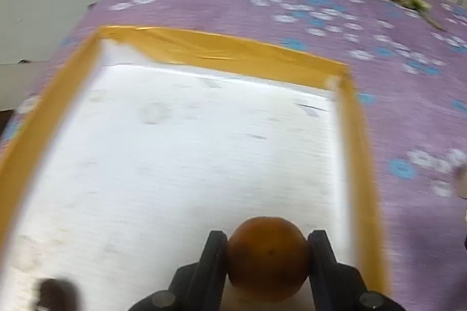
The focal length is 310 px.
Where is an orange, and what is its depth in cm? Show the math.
Position in the image: (269, 253)
Opposite edges: (226, 259), (309, 259)
Apparent size = 309 - 226 = 83 px
Real size ~ 3.1 cm
Distance from the camera = focal length * real size / apparent size = 310 * 3.1 / 83 = 11.6 cm
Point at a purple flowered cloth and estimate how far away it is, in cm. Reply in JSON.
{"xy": [433, 91], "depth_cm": 33.8}
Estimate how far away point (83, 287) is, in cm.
14.9
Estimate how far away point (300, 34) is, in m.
0.36
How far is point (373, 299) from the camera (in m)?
0.08
